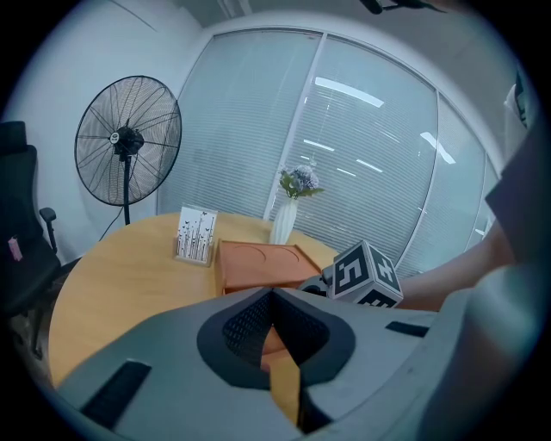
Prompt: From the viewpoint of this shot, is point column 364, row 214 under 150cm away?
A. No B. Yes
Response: B. Yes

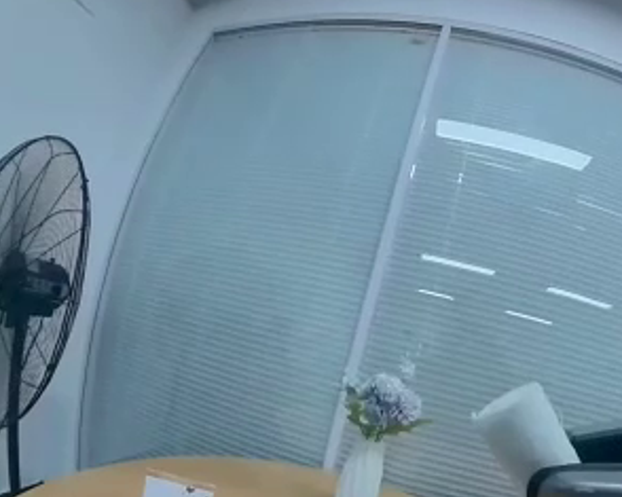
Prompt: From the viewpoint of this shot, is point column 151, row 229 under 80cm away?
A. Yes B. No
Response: B. No

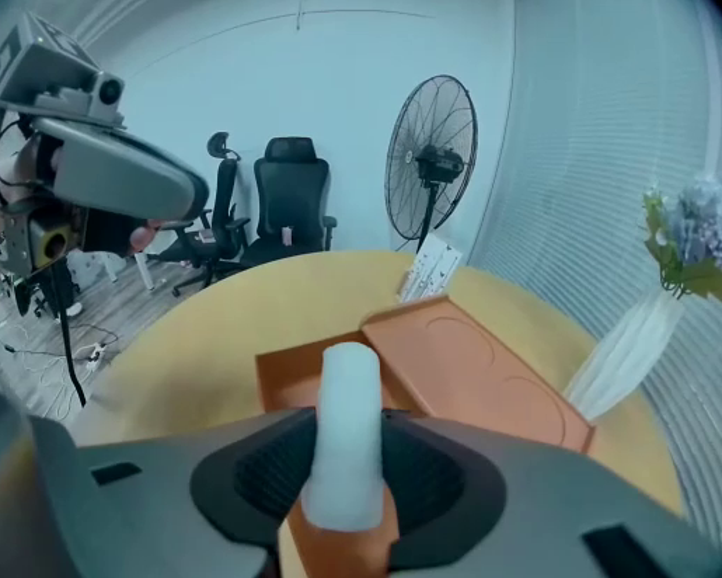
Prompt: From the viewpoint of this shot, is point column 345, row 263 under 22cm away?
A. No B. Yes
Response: A. No

